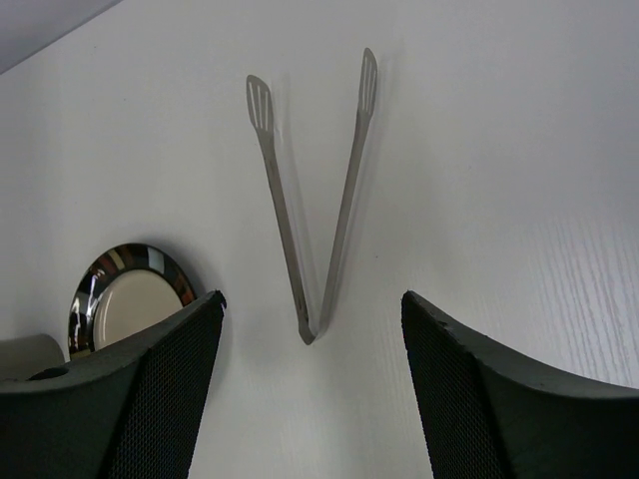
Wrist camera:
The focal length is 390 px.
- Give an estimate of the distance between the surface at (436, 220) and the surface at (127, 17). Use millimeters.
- 489 millimeters
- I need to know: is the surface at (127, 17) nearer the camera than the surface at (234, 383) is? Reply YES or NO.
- NO
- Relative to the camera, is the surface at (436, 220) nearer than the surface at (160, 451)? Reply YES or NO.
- NO
